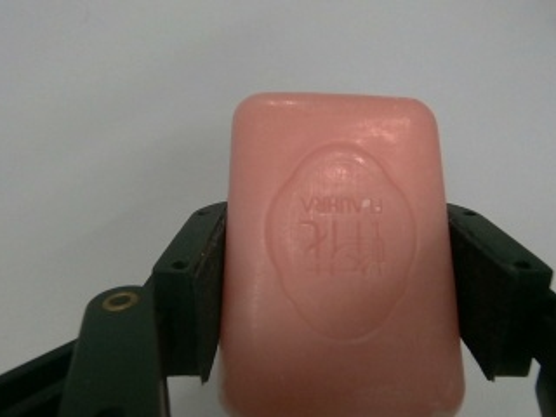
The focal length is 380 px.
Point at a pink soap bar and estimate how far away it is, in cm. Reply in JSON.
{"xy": [341, 343], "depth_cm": 6.9}
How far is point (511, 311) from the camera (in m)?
0.065
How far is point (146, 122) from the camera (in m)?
0.156
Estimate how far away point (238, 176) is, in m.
0.077
